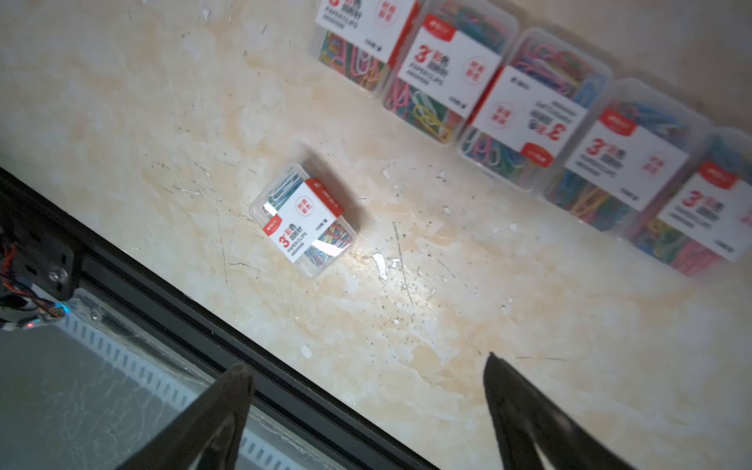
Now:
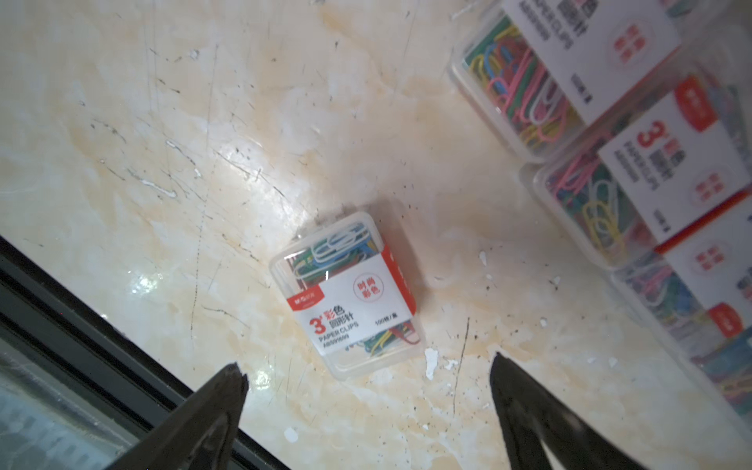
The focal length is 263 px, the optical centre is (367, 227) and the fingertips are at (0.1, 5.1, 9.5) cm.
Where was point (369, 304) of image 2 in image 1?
[308, 217]
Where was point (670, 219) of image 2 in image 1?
[462, 99]
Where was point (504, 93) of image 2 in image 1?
[342, 63]
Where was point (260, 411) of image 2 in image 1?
[281, 335]
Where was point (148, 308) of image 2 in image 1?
[199, 274]
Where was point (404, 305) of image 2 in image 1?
[329, 211]
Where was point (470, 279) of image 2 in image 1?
[383, 192]
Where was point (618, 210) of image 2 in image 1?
[433, 107]
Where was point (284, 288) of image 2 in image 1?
[262, 224]
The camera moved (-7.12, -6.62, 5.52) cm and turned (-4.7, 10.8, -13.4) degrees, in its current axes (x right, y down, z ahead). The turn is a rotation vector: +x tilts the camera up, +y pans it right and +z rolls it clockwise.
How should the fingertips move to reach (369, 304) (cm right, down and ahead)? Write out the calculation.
Same point in image 1: (308, 217)
Lens distortion: small
Without the rotation = (308, 217) rotated by (4.7, -10.8, 13.4) degrees = (260, 174)
Shift in y = 174 - 304 = -130 px
Pixels from centre = 174 - 227 = -53 px
Depth = (focal length * move down - pixels from centre * move ahead) / shift = (263 * (-6.62) - (-53) * 5.52) / (-130) = (-1741.06 - (-292.56)) / (-130) = -1448.5 / (-130) = 11.1 cm
Right of the camera ≈ 0.1 cm
Down from the camera ≈ 3.0 cm
From the fingertips = (right, down, depth) - fingertips = (0.1, 3.0, 11.1) - (0.1, 5.1, 9.5) = (0.0, -2.1, 1.6) cm
Would closing now pinch that exact spot? no
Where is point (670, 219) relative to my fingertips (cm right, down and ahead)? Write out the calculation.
Same point in image 1: (462, 99)
Lens distortion: small
Without the rotation = (462, 99) rotated by (4.7, -10.8, 13.4) degrees = (440, 100)
Shift in x = 440 - 670 = -230 px
Pixels from centre = 440 - 367 = 73 px
Depth = (focal length * move right - pixels from centre * move ahead) / shift = (263 * (-7.12) - 73 * 5.52) / (-230) = (-1872.56 - 402.96) / (-230) = -2275.52 / (-230) = 9.9 cm
Right of the camera = (x - centre x) * depth / focal length = (670 - 367) * 9.9 / 263 = 11.4 cm
Down from the camera = (y - centre y) * depth / focal length = (219 - 227) * 9.9 / 263 = -0.3 cm
From the fingertips = (right, down, depth) - fingertips = (11.4, -0.3, 9.9) - (0.1, 5.1, 9.5) = (11.3, -5.4, 0.4) cm
Would closing now pinch that exact spot? no
